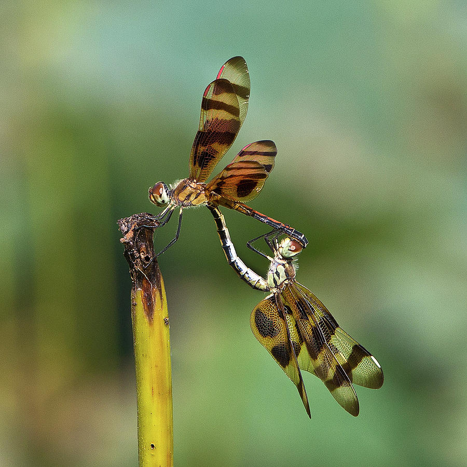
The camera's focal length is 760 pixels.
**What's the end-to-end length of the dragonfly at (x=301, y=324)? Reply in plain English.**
Tip to tip, the dragonfly at (x=301, y=324) measures about 5.3 cm.

